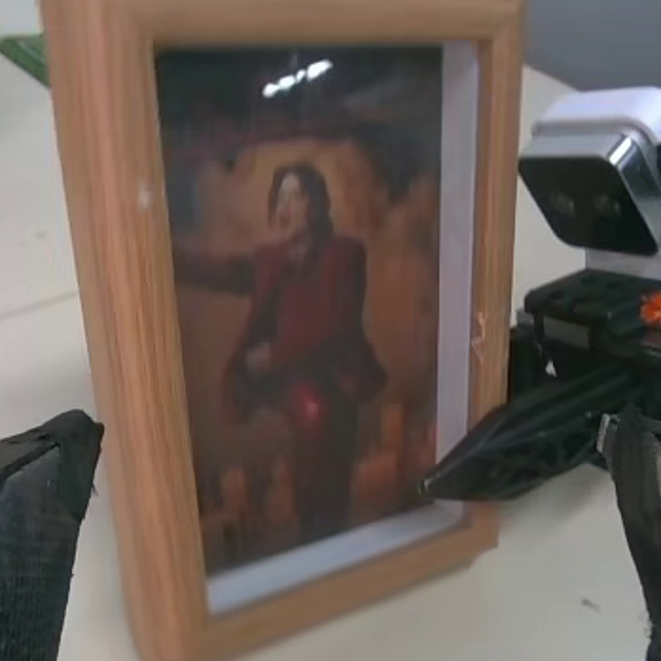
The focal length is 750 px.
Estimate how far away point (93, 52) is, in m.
0.14
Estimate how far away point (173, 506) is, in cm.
17.9
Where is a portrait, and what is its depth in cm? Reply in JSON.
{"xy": [298, 150], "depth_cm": 18.0}
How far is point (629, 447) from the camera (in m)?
0.10
